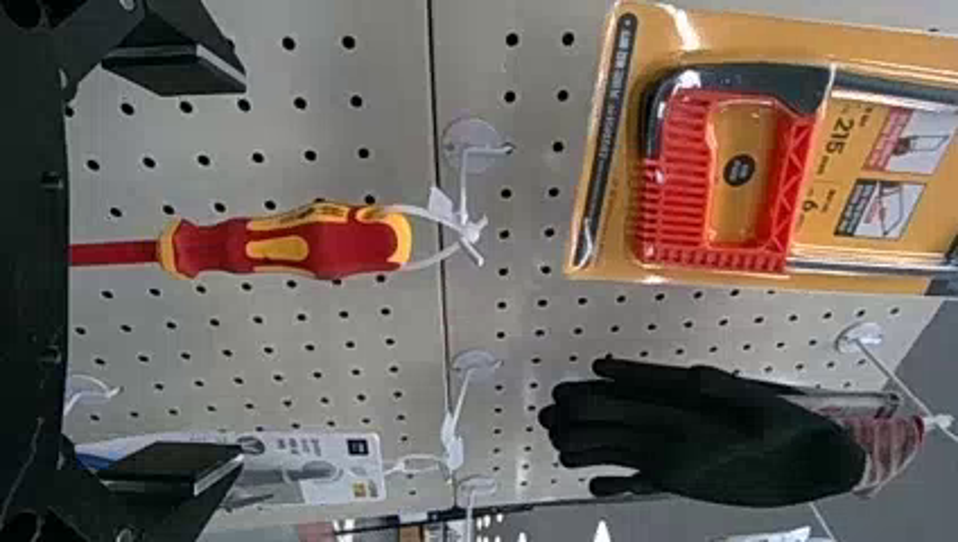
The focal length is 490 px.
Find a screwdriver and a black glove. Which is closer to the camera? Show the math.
Screwdriver: pixel (328, 242), depth ~ 19.6 cm
Black glove: pixel (724, 446), depth ~ 30.2 cm
Comparison: 19.6 < 30.2
Answer: screwdriver
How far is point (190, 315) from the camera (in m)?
0.330
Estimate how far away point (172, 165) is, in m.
0.270
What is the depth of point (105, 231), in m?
0.288
